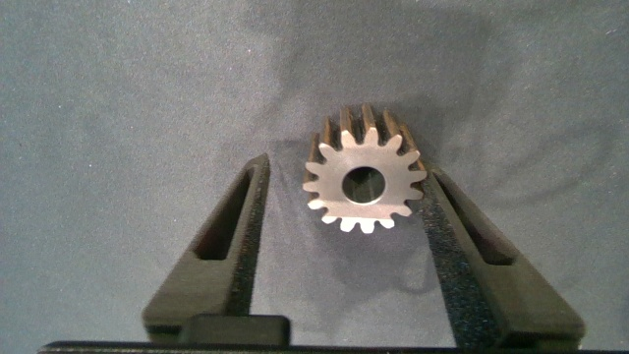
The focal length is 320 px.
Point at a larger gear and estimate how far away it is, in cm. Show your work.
Position in the image: (344, 181)
Opposite edges: (309, 159), (421, 180)
Size in pixels = √((421 - 309)² + (180 - 159)²) = 114 px
Actual size ≈ 4.0 cm
Depth = focal length · actual size / size in pixels = 320 · 4.0 / 114 = 11.2 cm
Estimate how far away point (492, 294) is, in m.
0.070
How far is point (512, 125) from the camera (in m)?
0.123
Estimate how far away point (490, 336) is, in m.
0.068
